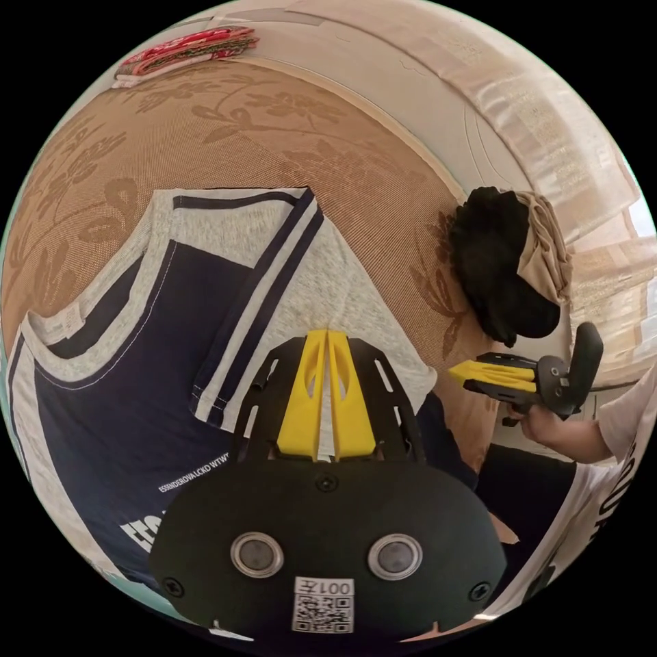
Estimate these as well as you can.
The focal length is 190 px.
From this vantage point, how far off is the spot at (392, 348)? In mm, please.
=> 207
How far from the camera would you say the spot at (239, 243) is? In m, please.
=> 0.158
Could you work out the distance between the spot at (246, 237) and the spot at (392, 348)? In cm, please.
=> 19.1
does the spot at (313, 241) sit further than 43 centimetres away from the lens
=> no
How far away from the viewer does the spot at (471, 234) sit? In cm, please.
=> 30.7
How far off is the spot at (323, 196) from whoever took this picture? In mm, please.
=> 213
